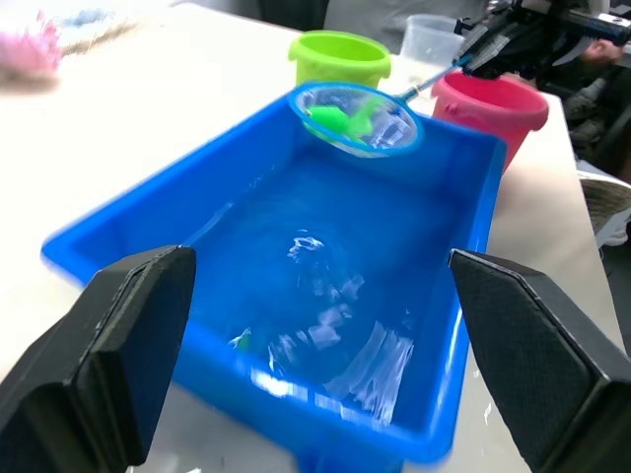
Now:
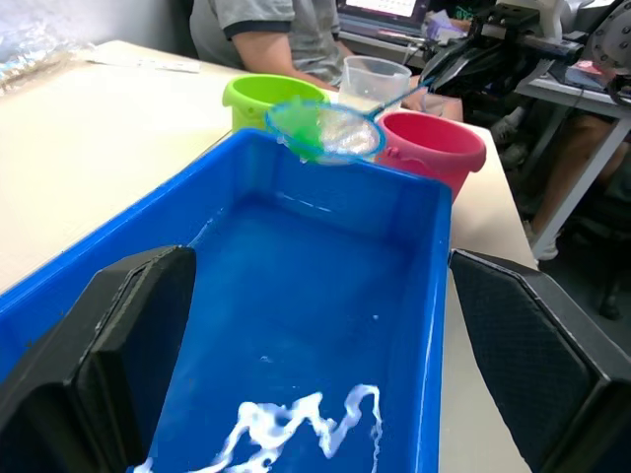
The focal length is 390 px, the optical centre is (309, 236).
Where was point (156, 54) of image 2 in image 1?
[222, 16]
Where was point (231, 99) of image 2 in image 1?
[296, 53]
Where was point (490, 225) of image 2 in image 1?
[548, 191]
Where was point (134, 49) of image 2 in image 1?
[202, 12]
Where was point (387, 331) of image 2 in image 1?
[433, 276]
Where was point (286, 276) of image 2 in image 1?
[339, 222]
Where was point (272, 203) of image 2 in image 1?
[329, 156]
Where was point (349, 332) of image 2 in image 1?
[396, 273]
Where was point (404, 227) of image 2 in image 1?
[457, 182]
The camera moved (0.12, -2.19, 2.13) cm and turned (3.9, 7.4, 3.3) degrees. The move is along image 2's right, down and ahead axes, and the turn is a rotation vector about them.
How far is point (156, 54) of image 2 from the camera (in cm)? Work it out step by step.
Match in image 1: (222, 16)
Lens distortion: small
Without the rotation = (222, 16) rotated by (-3.9, -7.4, -3.3) degrees = (159, 49)
Disparity in y = 49 - 54 = -5 px, too small to triangulate
Depth ~ 82.4 cm
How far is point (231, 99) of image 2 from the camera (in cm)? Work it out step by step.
Match in image 1: (296, 53)
Lens distortion: small
Without the rotation = (296, 53) rotated by (-3.9, -7.4, -3.3) degrees = (237, 85)
Disparity in y = 85 - 99 = -14 px
Pixels from centre = 85 - 236 = -151 px
Depth = (focal length * move down - pixels from centre * move ahead) / disparity = (390 * (-2.19) - (-151) * 2.13) / (-14) = (-854.1 - (-321.63)) / (-14) = -532.47 / (-14) = 38.0 cm
